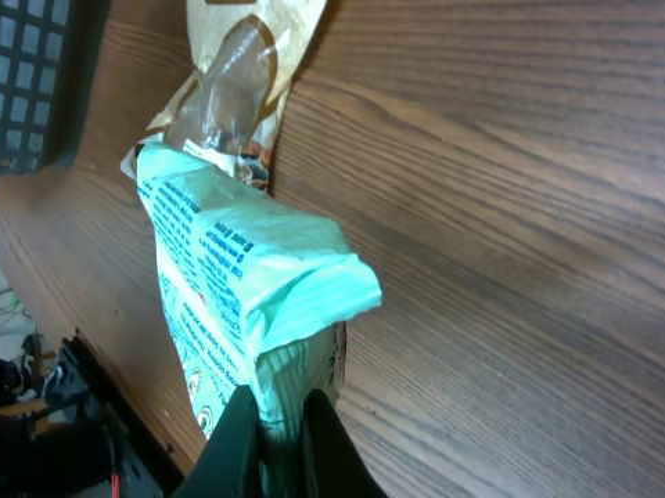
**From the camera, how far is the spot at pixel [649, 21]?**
Roughly 20.5 centimetres from the viewpoint.

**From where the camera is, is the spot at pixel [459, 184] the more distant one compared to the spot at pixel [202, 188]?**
Yes

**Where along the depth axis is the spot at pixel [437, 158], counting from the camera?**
Its depth is about 26.1 centimetres.

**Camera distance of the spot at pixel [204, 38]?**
It's 32.7 centimetres away.

